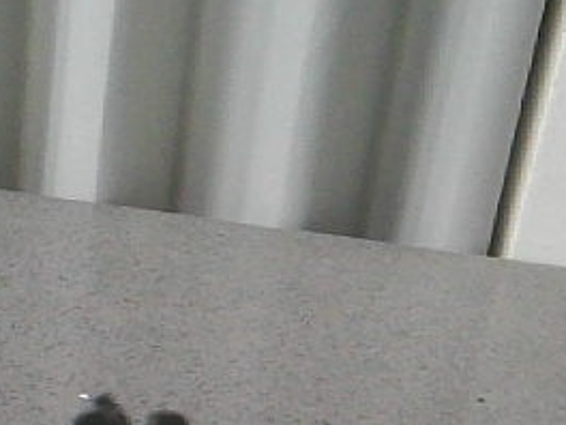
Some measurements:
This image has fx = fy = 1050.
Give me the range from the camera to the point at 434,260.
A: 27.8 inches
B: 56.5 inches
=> A
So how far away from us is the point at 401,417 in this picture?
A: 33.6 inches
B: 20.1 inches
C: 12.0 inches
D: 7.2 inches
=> B
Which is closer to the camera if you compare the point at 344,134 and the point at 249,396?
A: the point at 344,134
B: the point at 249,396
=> B
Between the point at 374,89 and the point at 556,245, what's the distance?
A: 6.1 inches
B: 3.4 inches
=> A
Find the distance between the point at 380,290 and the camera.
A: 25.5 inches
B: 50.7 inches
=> A
